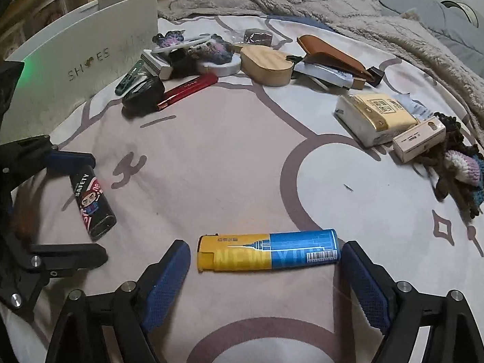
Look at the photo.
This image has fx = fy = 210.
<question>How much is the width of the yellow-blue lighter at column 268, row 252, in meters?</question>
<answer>The yellow-blue lighter at column 268, row 252: about 0.020 m.</answer>
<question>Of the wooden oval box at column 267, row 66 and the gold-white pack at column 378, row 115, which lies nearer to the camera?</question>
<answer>The gold-white pack is nearer the lens.</answer>
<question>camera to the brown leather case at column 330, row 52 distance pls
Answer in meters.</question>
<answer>0.201 m.</answer>
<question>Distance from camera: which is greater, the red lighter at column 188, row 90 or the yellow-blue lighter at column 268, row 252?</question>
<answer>The red lighter is farther.</answer>
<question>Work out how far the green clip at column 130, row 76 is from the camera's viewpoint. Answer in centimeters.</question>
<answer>It's roughly 19.6 cm from the lens.</answer>
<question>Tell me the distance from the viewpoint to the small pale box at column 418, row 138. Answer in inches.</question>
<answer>I'd say 5.9 in.</answer>
